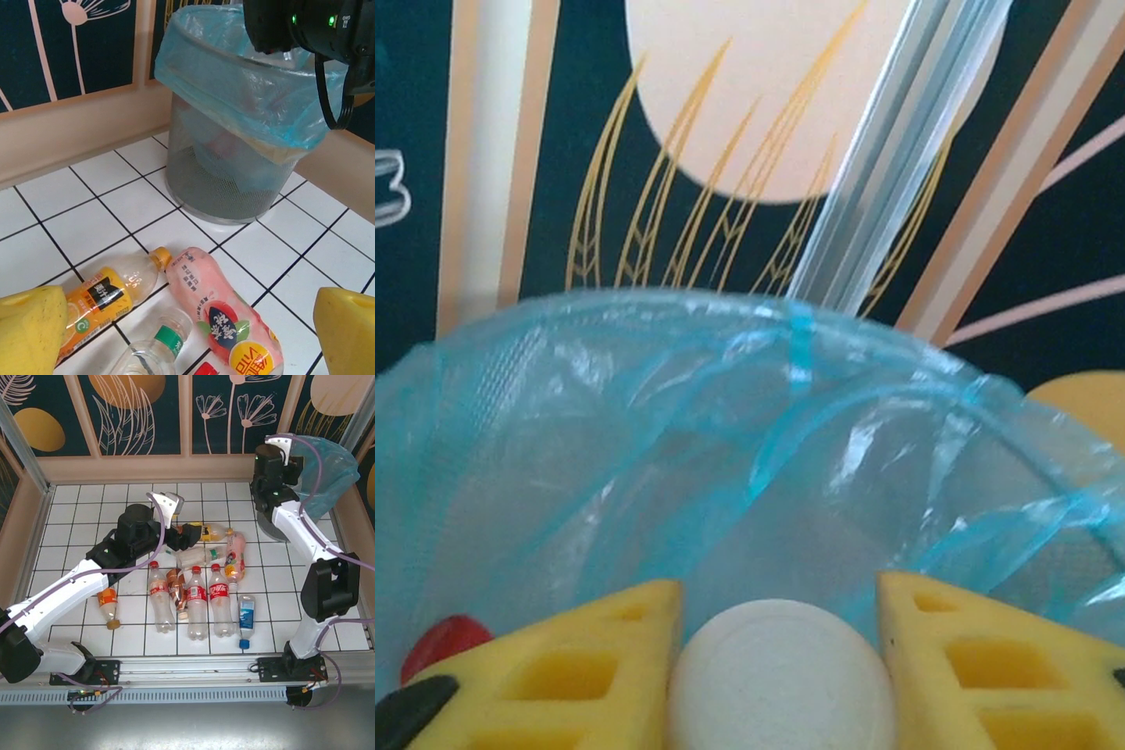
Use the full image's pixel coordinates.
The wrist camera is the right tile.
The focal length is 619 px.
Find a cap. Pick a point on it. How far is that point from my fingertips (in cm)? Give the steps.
Where the fingertips would meet: pixel (776, 609), depth ≈ 9.3 cm
Cap: pixel (780, 680), depth ≈ 7.1 cm
Ahead = object depth − fingertip depth = 7.1 − 9.3 = -2.2 cm
Right of the fingertips ≈ 0.0 cm
Down from the fingertips ≈ 0.0 cm
Straight-line distance = √(ahead² + right² + down²) = √((-2.2)² + 0.0² + 0.0²) = 2.2 cm
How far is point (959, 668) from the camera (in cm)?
6.7
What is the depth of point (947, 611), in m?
0.077
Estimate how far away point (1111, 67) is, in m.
0.329
